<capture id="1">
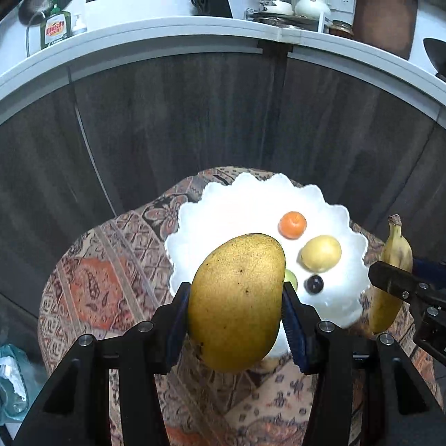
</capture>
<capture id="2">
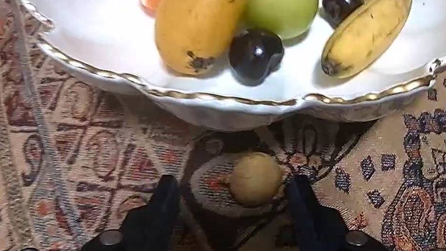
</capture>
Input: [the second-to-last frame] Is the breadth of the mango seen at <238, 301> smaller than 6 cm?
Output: yes
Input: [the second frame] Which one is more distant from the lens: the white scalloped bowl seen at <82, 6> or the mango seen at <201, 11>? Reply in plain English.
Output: Measured from the camera, the farther of the white scalloped bowl seen at <82, 6> and the mango seen at <201, 11> is the white scalloped bowl.
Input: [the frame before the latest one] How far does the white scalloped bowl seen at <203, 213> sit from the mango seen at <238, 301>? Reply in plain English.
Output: As the crow flies, the mango seen at <238, 301> to the white scalloped bowl seen at <203, 213> is 24.1 cm.
